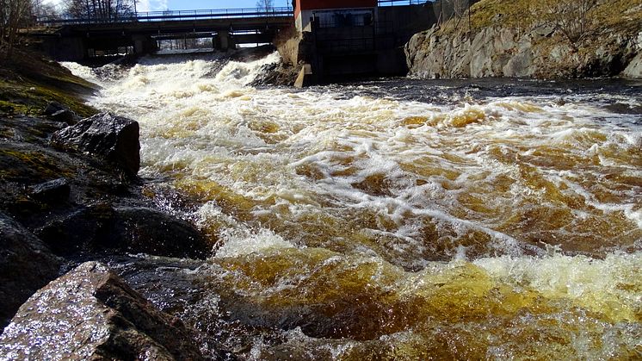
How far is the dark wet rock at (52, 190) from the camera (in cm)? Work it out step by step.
Opposite edges: (29, 194), (70, 189)
True size ≈ 36.4 cm
Apparent size = √((70 − 29)² + (194 − 189)²) = 41 px
Focal length ≈ 440 px
Distance from the camera = focal length × true size / apparent size = 440 × 36.4 / 41 = 390.6 cm
